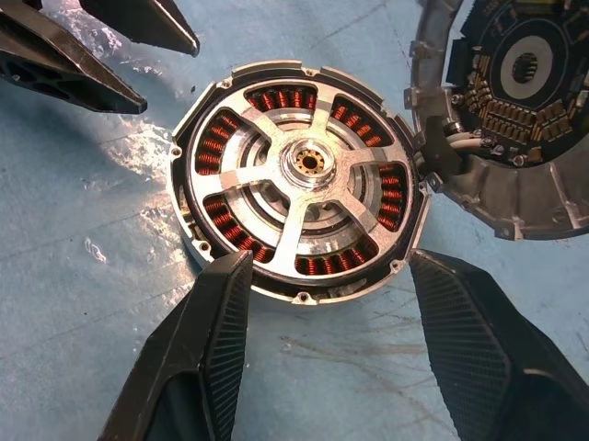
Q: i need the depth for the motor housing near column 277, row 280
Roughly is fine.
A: 5 inches
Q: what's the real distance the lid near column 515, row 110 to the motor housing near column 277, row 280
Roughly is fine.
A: 3 inches
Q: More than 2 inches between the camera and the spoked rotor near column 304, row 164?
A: Yes
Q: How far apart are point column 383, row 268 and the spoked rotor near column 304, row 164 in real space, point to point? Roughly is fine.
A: 2 inches
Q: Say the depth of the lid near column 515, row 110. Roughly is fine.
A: 4 inches
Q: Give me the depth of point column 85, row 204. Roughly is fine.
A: 5 inches
